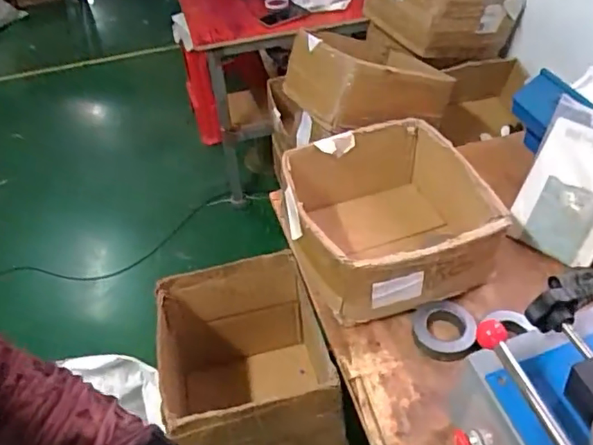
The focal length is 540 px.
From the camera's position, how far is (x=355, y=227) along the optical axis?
1.127 meters

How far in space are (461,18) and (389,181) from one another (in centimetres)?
51.2

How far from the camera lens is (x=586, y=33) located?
1.368m

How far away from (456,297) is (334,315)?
22.2 centimetres

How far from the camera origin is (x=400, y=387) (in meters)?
0.873

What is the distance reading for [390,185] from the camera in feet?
3.791

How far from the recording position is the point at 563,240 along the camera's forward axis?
3.383 feet

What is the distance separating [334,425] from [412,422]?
6.59 inches

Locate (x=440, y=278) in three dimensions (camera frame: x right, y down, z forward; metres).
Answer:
(0.247, 0.095, 0.927)

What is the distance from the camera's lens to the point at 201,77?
222.8 cm

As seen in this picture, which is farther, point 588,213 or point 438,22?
point 438,22

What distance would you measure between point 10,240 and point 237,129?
948mm

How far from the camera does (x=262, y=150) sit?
7.292ft

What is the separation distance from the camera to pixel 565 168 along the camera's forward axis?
1028 mm

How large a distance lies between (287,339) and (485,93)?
907 millimetres

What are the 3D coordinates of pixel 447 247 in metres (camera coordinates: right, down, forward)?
(0.243, 0.039, 0.872)

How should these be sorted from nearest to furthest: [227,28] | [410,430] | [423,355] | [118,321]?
[410,430] < [423,355] < [227,28] < [118,321]

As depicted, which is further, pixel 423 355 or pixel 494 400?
pixel 423 355

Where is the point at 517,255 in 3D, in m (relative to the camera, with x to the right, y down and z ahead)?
(0.434, 0.064, 1.065)

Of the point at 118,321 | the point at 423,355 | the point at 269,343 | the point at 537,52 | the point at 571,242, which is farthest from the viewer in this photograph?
the point at 118,321

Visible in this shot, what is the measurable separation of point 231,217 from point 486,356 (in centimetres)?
147.5

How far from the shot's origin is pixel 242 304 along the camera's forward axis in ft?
3.677

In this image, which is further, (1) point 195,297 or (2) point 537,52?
(2) point 537,52
